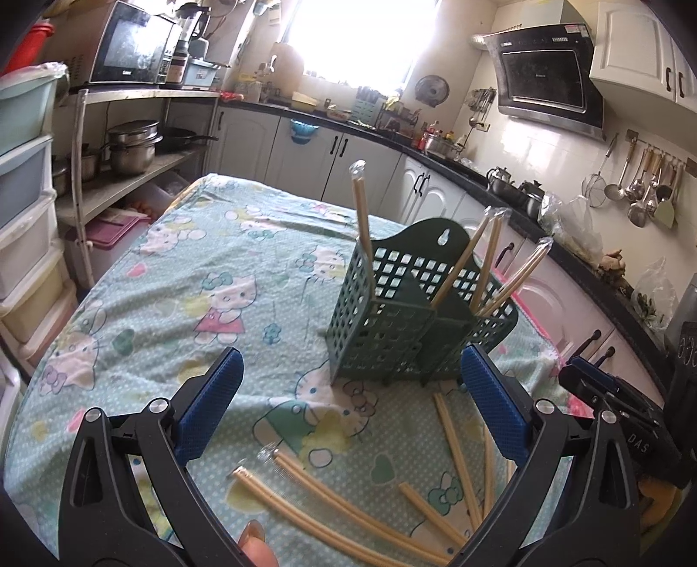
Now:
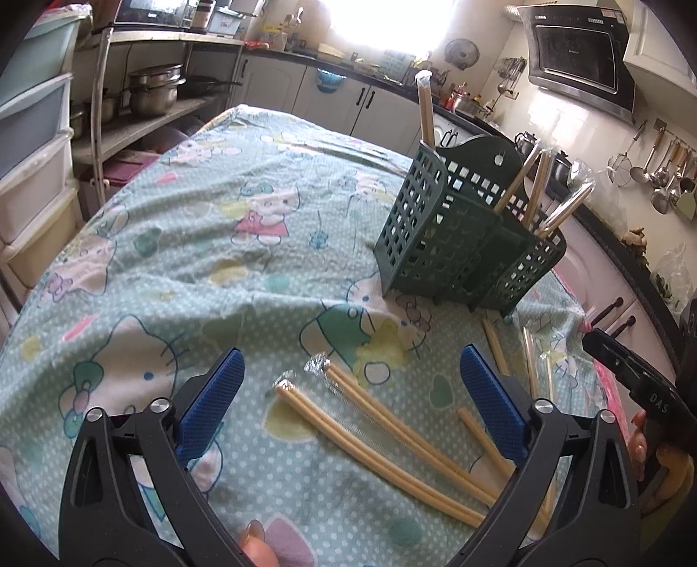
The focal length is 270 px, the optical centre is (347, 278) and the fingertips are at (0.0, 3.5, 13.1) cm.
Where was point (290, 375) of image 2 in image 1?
[246, 462]
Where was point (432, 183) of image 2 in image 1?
[362, 290]
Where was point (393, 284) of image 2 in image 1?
[338, 375]
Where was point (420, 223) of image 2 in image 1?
[353, 327]
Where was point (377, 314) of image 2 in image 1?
[319, 407]
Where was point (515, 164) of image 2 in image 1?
[462, 239]
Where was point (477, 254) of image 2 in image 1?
[418, 342]
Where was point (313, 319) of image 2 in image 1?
[262, 417]
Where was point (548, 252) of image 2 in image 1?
[496, 327]
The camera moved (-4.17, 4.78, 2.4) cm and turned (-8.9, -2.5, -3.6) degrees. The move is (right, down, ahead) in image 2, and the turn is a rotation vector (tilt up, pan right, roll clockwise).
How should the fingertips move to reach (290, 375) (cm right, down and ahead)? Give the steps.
Same point in image 1: (246, 462)
Lens distortion: too large to triangulate
Depth ≈ 15.4 cm
Right of the camera ≈ -3.5 cm
Down from the camera ≈ 5.9 cm
From the fingertips = (right, down, depth) − fingertips = (-3.5, 5.9, 15.4) − (0.0, 3.5, 13.1) = (-3.5, 2.4, 2.3) cm
Would closing now pinch that exact spot? no
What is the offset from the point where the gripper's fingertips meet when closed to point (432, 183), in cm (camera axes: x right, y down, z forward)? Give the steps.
Same point in image 1: (362, 290)
Lens distortion: too large to triangulate
Depth ≈ 18.3 cm
Right of the camera ≈ 6.3 cm
Down from the camera ≈ -6.9 cm
From the fingertips = (right, down, depth) − fingertips = (6.3, -6.9, 18.3) − (0.0, 3.5, 13.1) = (6.3, -10.4, 5.2) cm
Would closing now pinch that exact spot? no
